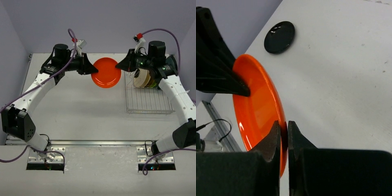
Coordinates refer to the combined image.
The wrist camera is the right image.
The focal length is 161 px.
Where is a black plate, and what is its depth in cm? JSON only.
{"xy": [280, 38], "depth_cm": 65.8}
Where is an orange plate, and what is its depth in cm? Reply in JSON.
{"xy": [257, 110], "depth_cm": 22.1}
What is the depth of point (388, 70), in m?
0.419
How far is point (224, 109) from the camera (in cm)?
71.9
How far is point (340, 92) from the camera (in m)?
0.468
